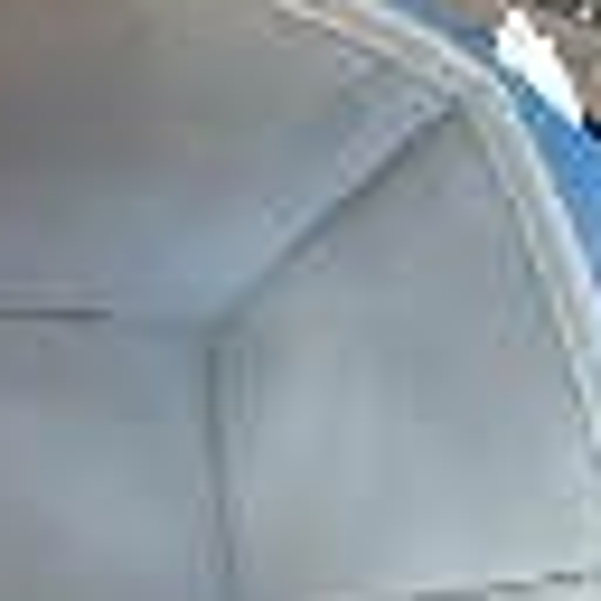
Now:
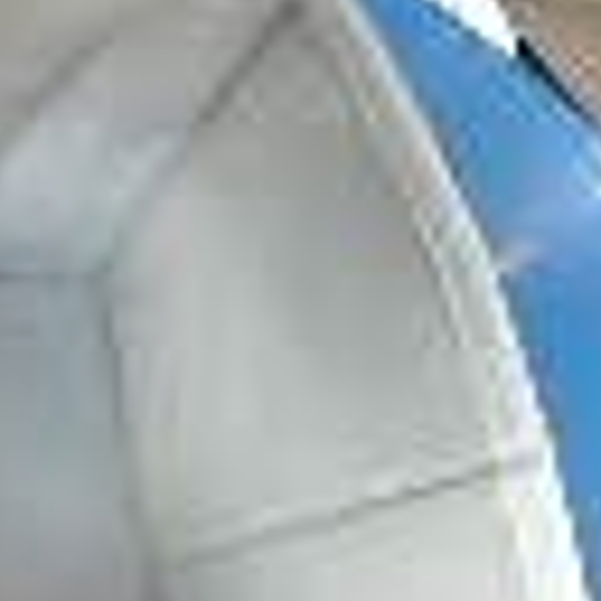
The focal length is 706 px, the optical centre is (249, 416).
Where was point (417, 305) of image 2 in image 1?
[547, 396]
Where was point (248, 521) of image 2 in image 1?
[353, 593]
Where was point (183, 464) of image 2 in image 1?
[279, 527]
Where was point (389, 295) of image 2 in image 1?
[523, 392]
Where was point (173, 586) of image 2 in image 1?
out of view
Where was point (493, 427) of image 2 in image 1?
out of view
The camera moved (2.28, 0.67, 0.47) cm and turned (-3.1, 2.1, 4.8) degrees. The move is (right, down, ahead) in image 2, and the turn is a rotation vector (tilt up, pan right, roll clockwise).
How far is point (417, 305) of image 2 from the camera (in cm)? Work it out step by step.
In image 1: (547, 396)
Lens distortion: too large to triangulate
Estimated depth ~ 13.1 cm
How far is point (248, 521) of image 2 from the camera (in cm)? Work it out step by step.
In image 1: (353, 593)
Lens distortion: small
Corrected for the turn = (353, 593) rotated by (3.1, -2.1, -4.8) degrees = (338, 544)
Parallax in x = 338 - 248 = 90 px
Pixels from centre = 338 - 249 = 89 px
Depth = (focal length * move right - pixels from centre * move ahead) / parallax = (706 * 2.28 - 89 * 0.47) / 90 = (1609.68 - 41.83) / 90 = 1567.85 / 90 = 17.4 cm
